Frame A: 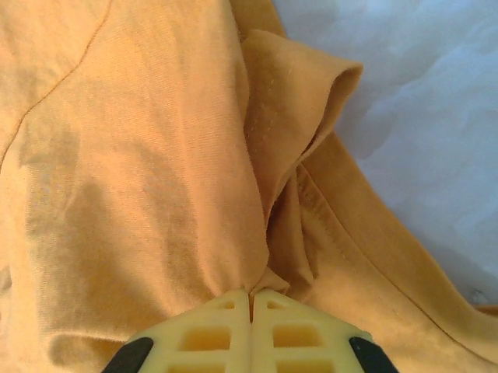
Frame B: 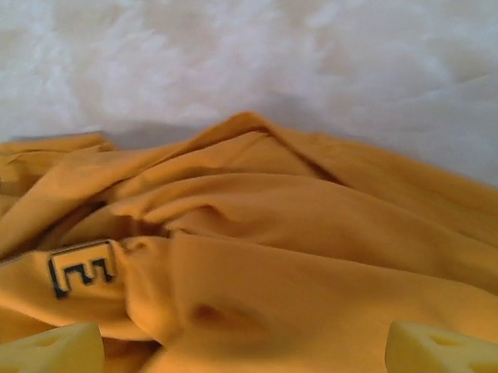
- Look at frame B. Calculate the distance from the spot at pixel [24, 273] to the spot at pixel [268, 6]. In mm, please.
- around 249 millimetres
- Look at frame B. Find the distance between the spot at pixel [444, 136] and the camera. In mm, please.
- around 241 millimetres
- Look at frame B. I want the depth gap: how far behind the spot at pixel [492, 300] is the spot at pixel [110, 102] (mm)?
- around 124 millimetres
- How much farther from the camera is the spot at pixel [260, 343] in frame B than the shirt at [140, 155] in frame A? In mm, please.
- 48 millimetres
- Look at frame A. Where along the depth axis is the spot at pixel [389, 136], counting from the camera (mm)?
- around 104 millimetres
